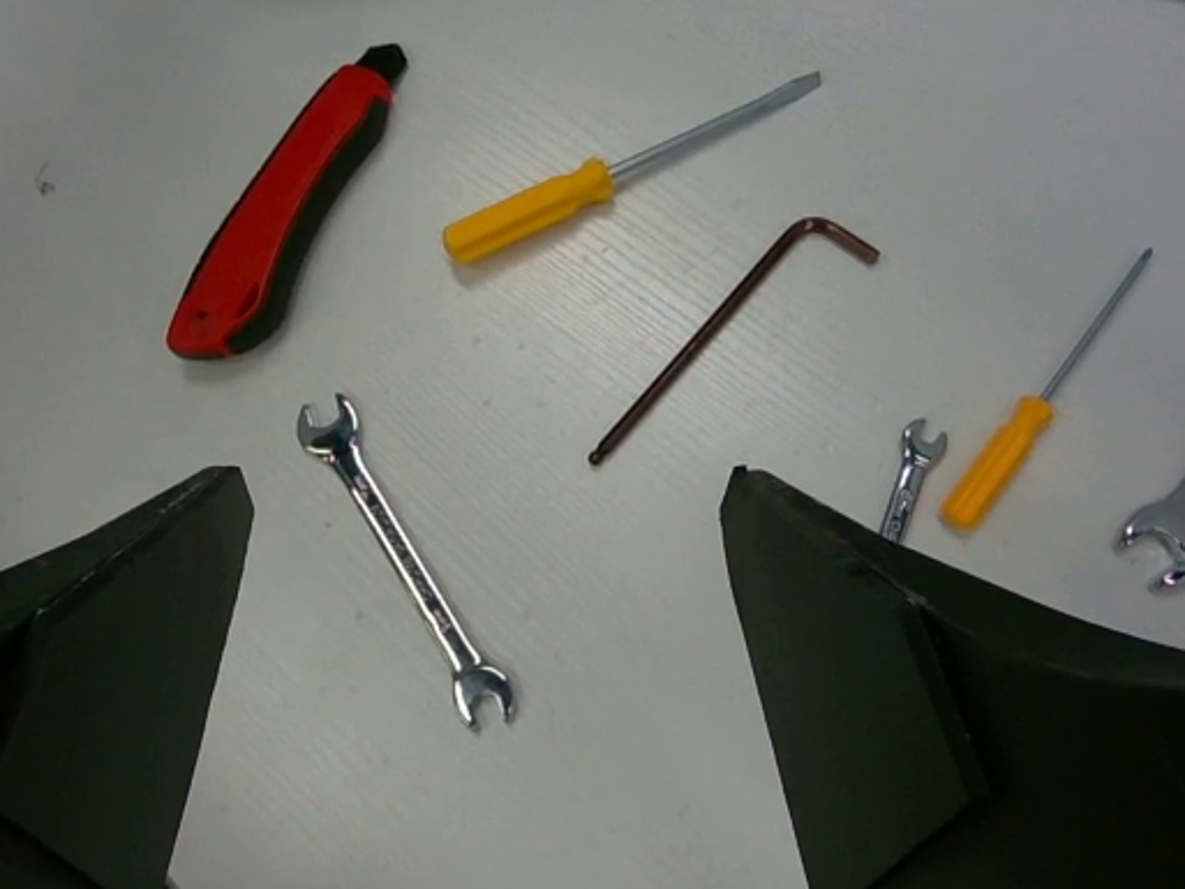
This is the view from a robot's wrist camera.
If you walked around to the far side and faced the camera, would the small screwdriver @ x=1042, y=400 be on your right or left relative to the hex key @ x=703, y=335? left
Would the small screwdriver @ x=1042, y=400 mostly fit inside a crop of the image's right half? yes
